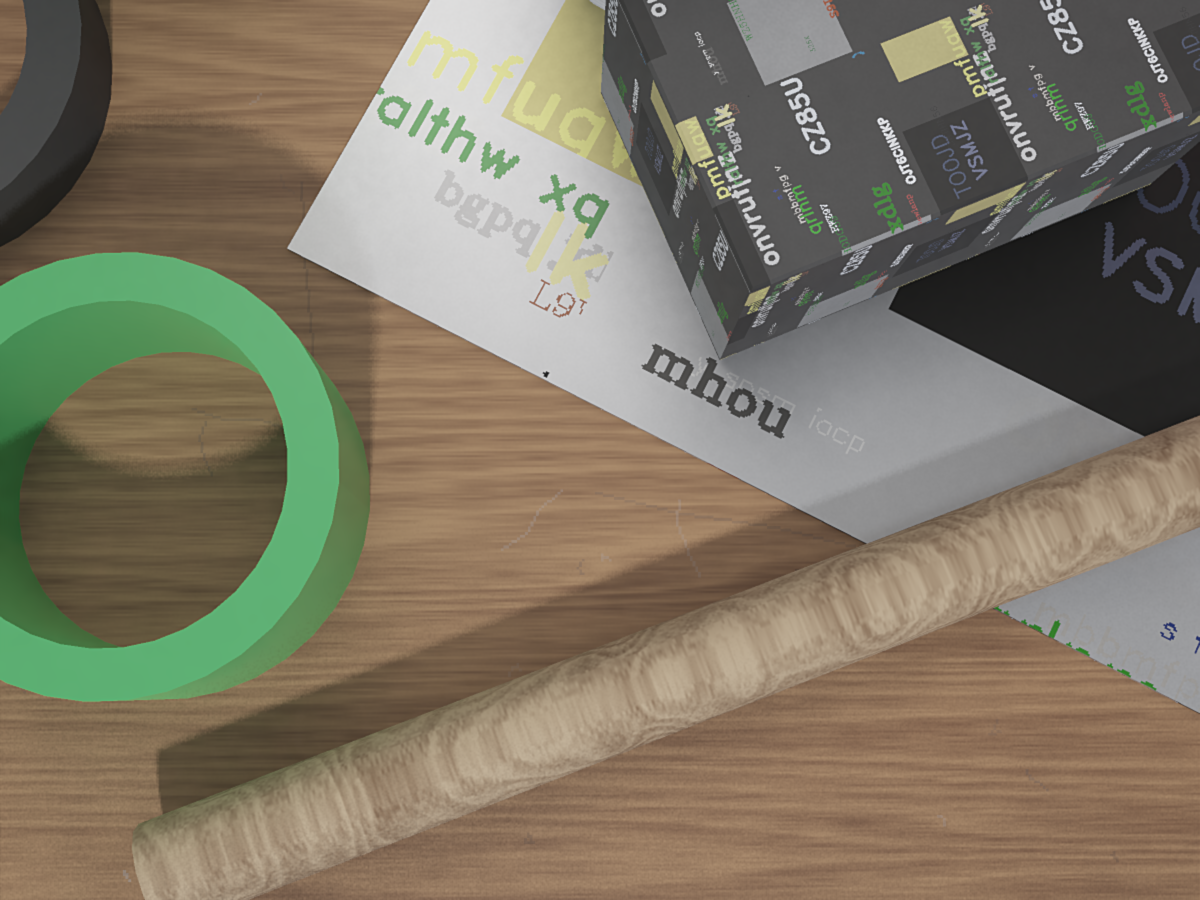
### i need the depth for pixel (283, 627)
About 30.9 cm

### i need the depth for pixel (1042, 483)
About 33.5 cm

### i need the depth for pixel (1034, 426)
About 35.7 cm

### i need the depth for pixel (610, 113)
About 36.7 cm

